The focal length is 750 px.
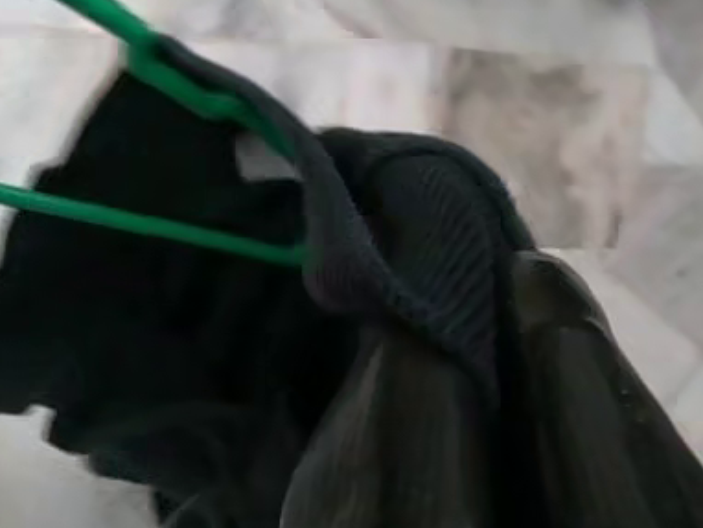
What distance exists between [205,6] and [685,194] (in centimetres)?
69.6

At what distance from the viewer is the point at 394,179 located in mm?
95

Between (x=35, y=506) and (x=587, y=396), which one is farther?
(x=35, y=506)

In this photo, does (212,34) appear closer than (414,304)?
No

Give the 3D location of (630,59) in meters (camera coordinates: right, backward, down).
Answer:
(0.414, -1.094, -0.303)

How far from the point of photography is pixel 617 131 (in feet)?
3.41

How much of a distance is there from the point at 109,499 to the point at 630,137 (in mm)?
818

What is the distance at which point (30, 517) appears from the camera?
71.2 cm

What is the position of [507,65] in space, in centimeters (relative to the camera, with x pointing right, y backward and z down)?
(21.5, -102.6, -27.3)

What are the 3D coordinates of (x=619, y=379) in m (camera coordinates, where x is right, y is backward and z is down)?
(0.024, -0.065, 0.010)

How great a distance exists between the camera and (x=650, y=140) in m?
1.05

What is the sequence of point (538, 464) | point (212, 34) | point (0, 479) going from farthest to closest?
point (212, 34), point (0, 479), point (538, 464)

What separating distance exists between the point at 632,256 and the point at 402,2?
46.1 cm

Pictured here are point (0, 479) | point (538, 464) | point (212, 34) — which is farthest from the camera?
point (212, 34)

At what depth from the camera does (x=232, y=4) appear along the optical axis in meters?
0.94

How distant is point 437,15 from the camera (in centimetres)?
102.3

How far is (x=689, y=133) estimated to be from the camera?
107.6 cm

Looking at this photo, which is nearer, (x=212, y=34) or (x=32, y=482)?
(x=32, y=482)

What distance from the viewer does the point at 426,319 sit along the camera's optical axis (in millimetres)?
69

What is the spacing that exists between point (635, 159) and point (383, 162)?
1.02 m

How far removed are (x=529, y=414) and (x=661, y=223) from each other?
1.03m

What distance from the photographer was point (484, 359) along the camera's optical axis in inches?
2.69

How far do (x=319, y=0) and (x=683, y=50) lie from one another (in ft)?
1.88
